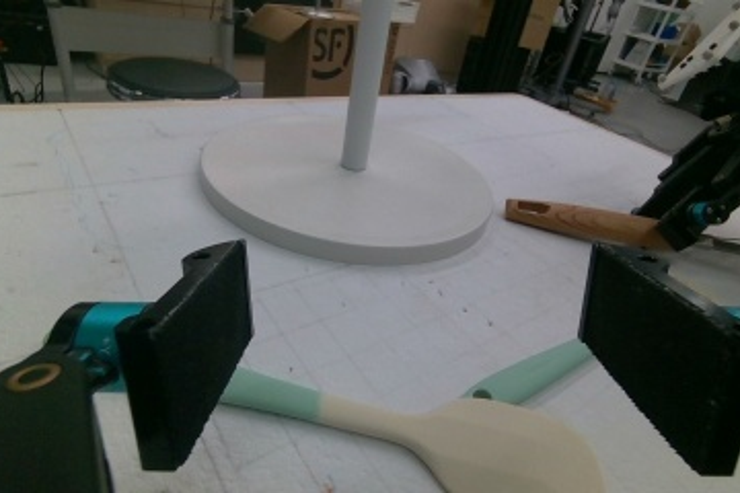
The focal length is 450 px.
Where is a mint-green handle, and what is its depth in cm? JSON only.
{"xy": [260, 393], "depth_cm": 16.3}
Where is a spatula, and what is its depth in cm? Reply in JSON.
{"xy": [494, 446], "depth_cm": 16.1}
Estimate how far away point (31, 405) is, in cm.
5.2
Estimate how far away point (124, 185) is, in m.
0.272
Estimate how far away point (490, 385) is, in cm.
18.4
